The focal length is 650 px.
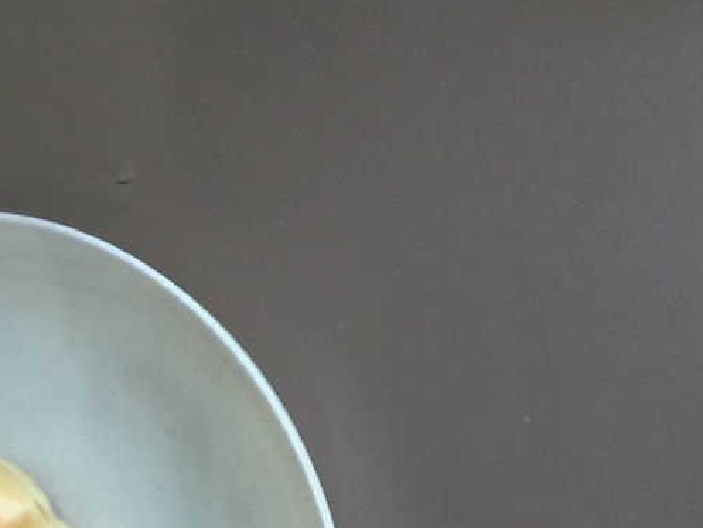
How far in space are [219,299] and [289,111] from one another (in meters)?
0.055

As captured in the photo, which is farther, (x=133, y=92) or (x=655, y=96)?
(x=133, y=92)

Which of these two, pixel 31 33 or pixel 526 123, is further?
pixel 31 33

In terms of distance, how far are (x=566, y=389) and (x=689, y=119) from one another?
73mm

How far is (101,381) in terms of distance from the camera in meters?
0.176

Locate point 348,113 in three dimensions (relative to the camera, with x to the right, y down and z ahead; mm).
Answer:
(-1, -40, 175)

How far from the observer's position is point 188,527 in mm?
171

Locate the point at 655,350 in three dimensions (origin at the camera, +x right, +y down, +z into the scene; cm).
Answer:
(7.3, 2.1, 16.0)

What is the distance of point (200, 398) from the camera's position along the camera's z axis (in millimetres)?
169

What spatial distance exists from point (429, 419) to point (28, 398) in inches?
4.32

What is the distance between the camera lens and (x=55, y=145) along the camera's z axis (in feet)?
0.618

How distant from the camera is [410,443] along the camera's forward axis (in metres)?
0.169

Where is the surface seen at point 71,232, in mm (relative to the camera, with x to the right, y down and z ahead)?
(-75, -8, 173)

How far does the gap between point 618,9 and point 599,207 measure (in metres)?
0.051

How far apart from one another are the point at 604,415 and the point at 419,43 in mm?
105

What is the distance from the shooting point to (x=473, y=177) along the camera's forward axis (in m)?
0.169

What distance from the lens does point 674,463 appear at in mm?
159

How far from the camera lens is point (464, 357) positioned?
167 mm

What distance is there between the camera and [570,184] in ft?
0.541

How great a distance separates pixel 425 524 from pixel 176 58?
0.467ft
